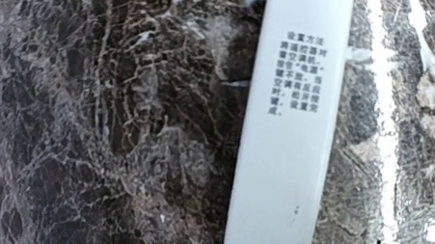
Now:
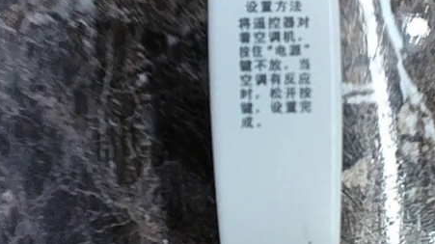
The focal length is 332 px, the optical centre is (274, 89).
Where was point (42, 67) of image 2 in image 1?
[37, 26]
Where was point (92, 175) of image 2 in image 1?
[84, 142]
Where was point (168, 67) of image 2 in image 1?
[172, 26]
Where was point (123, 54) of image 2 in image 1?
[125, 12]
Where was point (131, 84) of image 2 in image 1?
[132, 43]
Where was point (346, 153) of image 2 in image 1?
[362, 126]
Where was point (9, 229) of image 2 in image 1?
out of view
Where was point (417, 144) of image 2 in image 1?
out of view
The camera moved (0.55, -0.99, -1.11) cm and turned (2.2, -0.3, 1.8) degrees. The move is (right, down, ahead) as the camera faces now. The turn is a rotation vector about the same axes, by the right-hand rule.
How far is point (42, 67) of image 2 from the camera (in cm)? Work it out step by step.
Same point in image 1: (37, 26)
Lens distortion: too large to triangulate
Estimated depth ≈ 13.7 cm
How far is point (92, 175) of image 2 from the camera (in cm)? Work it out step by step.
Same point in image 1: (84, 142)
Lens distortion: too large to triangulate
Estimated depth ≈ 13.3 cm
